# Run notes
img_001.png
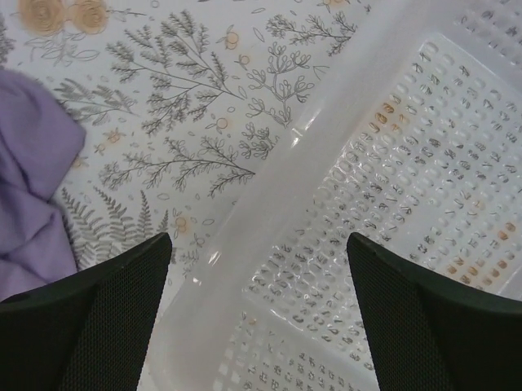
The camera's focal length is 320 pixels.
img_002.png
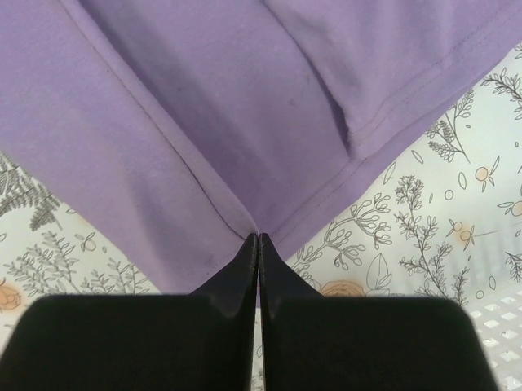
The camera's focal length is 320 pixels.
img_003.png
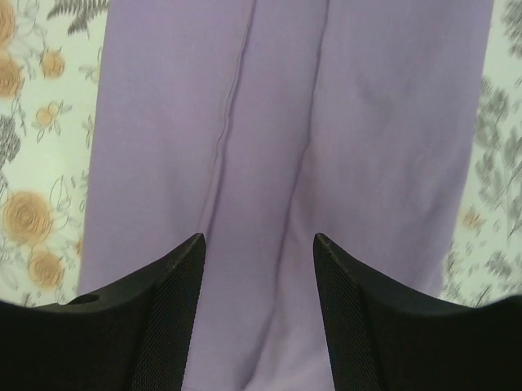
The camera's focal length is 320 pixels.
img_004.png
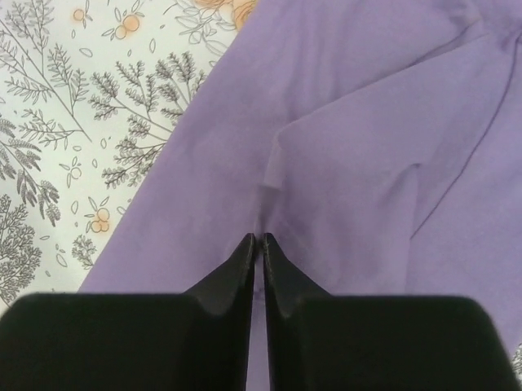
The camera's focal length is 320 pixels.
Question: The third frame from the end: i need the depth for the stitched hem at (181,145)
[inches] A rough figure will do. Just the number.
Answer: 7

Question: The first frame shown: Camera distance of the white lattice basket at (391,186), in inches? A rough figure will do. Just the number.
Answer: 11

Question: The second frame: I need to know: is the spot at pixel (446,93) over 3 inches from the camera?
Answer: yes

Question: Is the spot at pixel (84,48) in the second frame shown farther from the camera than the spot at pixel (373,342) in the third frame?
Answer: yes

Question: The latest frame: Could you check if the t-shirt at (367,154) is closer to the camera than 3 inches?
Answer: no

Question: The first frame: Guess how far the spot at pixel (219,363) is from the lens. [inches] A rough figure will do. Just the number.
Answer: 12

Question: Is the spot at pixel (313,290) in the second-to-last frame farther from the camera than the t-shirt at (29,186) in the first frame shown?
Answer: no

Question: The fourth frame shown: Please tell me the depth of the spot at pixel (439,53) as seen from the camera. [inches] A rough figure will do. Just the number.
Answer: 7

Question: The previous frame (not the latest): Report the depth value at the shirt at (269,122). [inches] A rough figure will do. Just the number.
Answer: 8

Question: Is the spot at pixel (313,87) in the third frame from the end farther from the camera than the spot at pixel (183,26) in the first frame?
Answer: no

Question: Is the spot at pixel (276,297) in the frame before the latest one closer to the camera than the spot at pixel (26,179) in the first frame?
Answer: yes

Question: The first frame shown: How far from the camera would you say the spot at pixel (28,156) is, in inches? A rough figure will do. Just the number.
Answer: 10

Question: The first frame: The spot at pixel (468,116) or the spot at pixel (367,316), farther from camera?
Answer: spot at pixel (468,116)

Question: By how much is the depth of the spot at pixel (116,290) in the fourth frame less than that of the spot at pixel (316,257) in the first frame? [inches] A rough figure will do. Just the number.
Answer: 3

